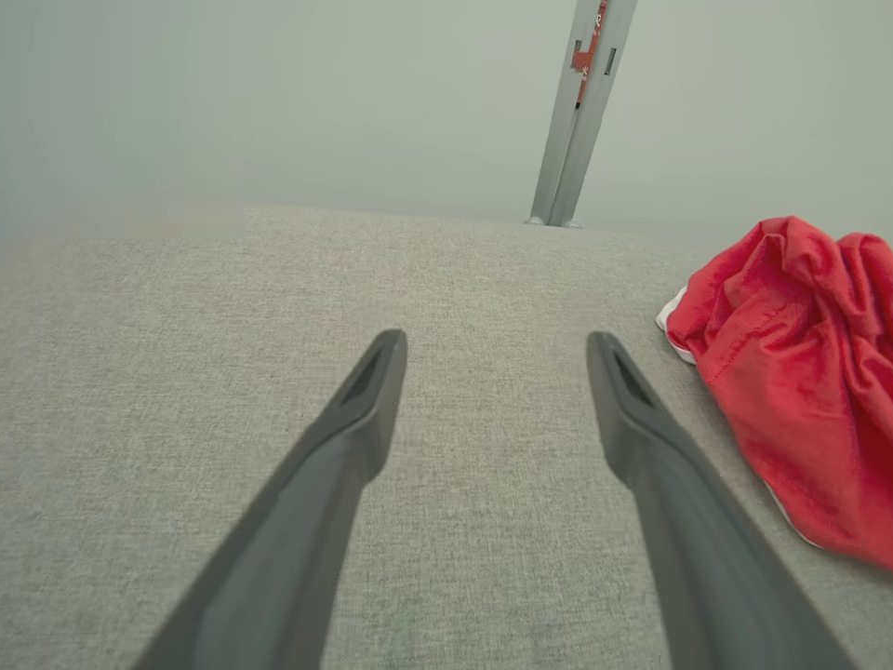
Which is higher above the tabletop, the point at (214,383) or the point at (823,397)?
the point at (823,397)

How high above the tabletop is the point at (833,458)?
approx. 35 millimeters

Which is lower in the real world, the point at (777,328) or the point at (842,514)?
the point at (842,514)

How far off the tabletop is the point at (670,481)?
approx. 131 millimeters

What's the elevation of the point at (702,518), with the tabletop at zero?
approx. 133 millimeters

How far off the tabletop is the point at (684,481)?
approx. 132 millimeters

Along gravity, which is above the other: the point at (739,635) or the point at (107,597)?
the point at (739,635)

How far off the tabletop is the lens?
approx. 189 millimeters

